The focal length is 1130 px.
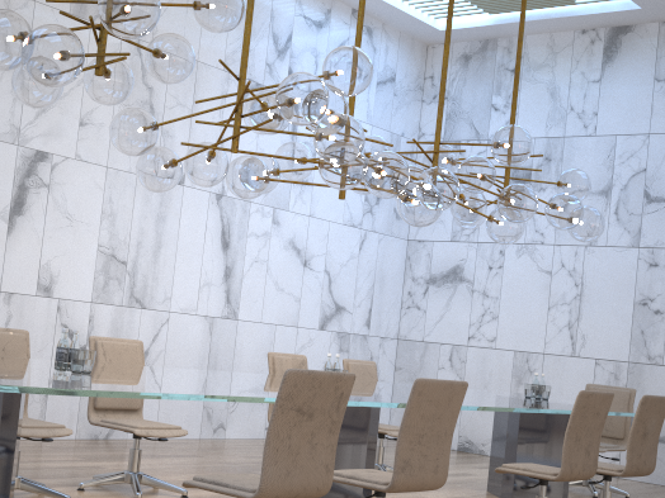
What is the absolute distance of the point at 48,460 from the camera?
8425 millimetres

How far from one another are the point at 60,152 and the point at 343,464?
171 inches

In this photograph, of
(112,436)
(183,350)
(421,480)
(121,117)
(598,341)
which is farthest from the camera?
(598,341)

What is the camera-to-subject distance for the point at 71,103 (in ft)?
32.5

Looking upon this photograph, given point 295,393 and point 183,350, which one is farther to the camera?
point 183,350

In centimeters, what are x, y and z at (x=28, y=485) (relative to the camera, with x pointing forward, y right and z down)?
(656, -180, 141)

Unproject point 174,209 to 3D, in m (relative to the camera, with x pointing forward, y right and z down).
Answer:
(10.95, -1.54, -0.38)

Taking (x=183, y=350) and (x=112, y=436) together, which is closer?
(x=112, y=436)

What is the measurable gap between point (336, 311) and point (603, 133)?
3.61 meters

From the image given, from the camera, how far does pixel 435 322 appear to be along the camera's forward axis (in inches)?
543

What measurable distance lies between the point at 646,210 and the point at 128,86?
7634 millimetres

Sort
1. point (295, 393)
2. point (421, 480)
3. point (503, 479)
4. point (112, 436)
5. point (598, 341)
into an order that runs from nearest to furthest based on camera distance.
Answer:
1. point (295, 393)
2. point (421, 480)
3. point (503, 479)
4. point (112, 436)
5. point (598, 341)

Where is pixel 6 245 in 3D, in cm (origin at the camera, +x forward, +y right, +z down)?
(940, -275, -3)

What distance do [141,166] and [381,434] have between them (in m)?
3.82

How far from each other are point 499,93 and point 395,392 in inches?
273

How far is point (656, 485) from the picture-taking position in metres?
11.8

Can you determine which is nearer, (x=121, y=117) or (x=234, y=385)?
(x=234, y=385)

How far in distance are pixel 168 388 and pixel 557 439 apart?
16.4ft

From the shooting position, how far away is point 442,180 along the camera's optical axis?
7.13 metres

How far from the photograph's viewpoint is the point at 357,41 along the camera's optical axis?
24.1 ft

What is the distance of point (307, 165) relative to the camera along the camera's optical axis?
7.73 meters

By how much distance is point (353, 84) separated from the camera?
621 centimetres

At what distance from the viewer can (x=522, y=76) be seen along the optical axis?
1352 cm
